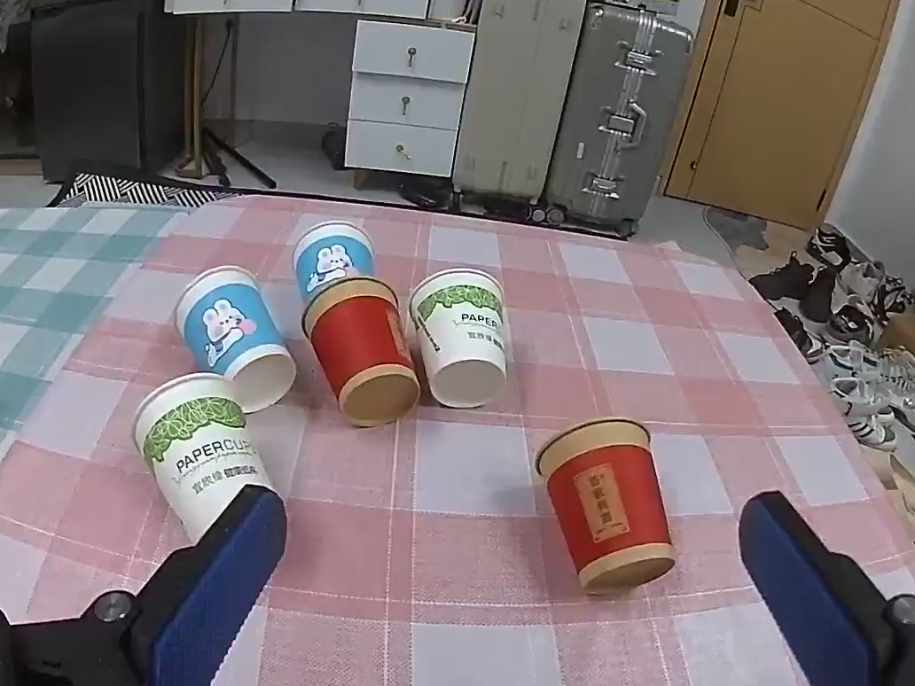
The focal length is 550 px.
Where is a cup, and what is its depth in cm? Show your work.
Position in the image: (597, 466)
Edge pixels: (560, 524), (659, 485)
Size in pixels = sqrt((659 - 560)^2 + (524 - 485)^2) = 106 px
Physical size: about 6.1 cm
Distance from the camera = focal length * physical size / size in pixels = 550 * 6.1 / 106 = 31.7 cm
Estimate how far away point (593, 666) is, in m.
0.26
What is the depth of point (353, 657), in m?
0.24
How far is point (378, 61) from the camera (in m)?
1.46
